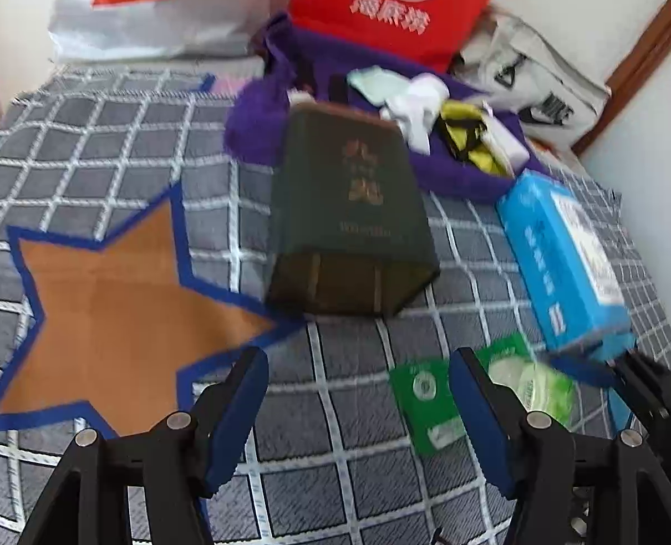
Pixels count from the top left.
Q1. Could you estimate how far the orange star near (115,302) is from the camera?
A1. Close to 0.155 m.

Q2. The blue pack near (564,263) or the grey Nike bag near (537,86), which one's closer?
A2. The blue pack is closest.

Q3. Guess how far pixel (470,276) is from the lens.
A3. Depth: 0.252 m.

